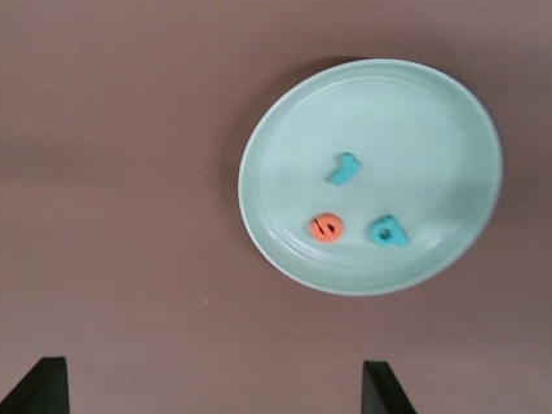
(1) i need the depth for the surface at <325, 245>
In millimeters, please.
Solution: 434
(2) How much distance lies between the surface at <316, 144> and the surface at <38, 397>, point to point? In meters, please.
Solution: 0.295
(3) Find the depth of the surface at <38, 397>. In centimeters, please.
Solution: 12.7
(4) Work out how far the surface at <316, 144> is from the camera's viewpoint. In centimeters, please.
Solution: 39.0
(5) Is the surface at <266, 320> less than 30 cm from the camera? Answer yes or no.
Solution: No.
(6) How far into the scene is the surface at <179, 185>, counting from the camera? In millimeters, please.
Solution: 412
